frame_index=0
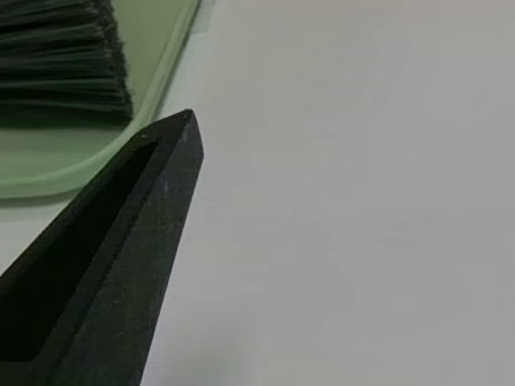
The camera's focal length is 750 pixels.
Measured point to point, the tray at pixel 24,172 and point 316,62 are 114 mm apart.
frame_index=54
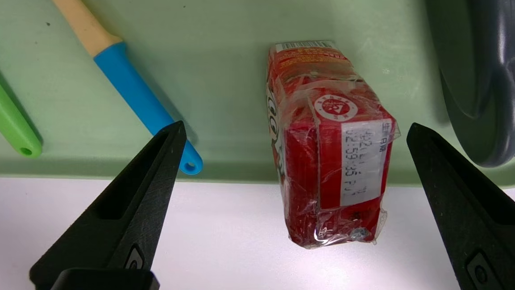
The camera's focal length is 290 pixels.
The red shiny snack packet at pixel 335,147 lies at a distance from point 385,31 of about 96 mm.
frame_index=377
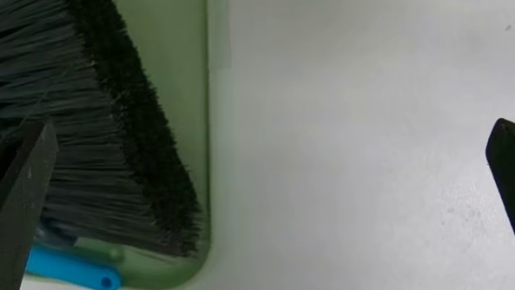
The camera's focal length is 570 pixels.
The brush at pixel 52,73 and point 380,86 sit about 138 mm from each other.
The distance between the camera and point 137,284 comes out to 287 mm.
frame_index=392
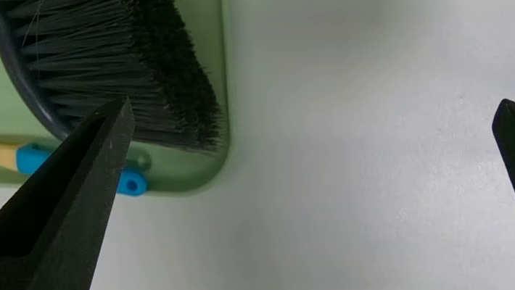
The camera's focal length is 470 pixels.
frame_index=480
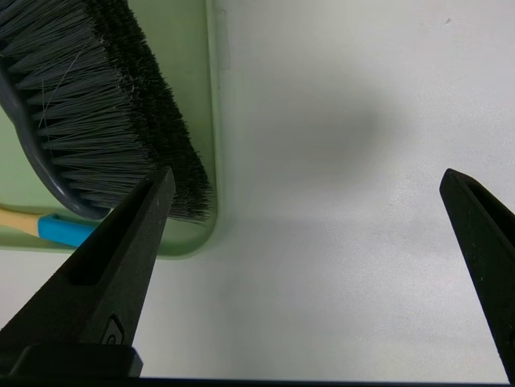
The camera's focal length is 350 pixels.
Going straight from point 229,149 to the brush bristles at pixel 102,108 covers 73 mm.
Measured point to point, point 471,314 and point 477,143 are 101 mm apart.
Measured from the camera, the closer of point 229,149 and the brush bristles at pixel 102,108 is the brush bristles at pixel 102,108.
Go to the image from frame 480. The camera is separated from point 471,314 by 199 mm.
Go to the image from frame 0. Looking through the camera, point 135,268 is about 105 mm away.
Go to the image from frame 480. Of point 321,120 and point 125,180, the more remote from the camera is point 321,120.
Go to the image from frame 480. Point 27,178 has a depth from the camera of 240 mm.
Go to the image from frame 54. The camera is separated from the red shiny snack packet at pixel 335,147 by 85 mm.
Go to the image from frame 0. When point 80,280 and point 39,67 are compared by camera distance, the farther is point 39,67.
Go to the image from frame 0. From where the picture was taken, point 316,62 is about 303 mm away.
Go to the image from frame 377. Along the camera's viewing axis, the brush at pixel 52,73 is 219 mm out.
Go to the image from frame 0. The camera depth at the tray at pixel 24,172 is 285 mm.
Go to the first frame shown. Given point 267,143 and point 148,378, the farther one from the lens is point 267,143.
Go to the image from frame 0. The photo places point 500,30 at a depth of 297 mm.
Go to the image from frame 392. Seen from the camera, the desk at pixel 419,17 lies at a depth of 210 mm.
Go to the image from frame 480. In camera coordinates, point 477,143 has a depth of 181 mm.
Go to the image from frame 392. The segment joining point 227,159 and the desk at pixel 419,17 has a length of 115 mm.
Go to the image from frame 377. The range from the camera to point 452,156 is 253 mm.
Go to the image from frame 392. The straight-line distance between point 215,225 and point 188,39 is 101 mm.
